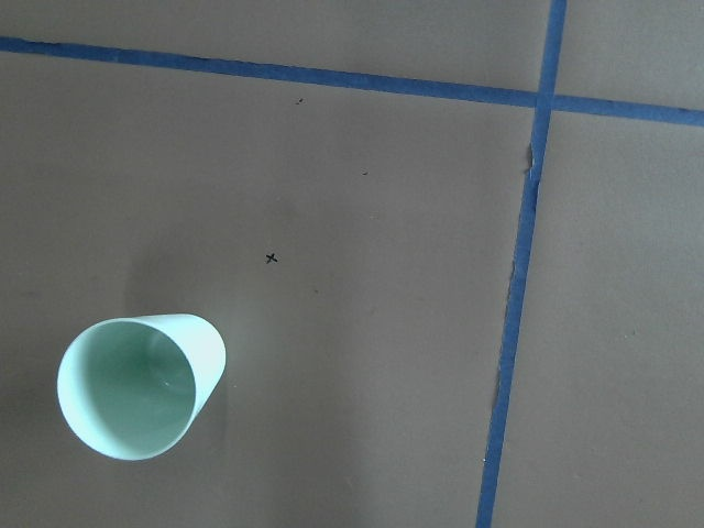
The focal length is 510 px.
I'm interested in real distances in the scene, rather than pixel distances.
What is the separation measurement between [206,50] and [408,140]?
0.147m

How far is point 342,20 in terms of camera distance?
0.331 m

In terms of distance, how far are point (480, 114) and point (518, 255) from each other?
9.5cm

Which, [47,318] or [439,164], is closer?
[439,164]

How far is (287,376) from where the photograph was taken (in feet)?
1.130

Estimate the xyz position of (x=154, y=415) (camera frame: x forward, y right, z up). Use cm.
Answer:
(31.0, -12.1, -9.3)

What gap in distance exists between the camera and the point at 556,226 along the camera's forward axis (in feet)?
1.079

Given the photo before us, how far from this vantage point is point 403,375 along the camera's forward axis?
1.115 feet

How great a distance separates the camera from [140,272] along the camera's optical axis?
347 mm

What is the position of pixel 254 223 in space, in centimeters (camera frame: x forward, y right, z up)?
(34.1, -6.6, 2.6)

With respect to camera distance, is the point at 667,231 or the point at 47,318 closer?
the point at 667,231

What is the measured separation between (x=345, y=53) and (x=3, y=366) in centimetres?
32.1

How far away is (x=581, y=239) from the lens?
32.8 cm

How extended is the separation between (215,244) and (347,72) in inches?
5.67

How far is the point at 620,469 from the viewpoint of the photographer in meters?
0.334

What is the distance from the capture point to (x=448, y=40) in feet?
1.074

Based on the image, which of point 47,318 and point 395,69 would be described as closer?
point 395,69

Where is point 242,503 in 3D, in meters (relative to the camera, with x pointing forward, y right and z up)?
(0.351, -0.077, -0.166)

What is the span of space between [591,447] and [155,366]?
0.968 ft

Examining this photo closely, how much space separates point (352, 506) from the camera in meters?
0.346

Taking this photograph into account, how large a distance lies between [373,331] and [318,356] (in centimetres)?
4.1
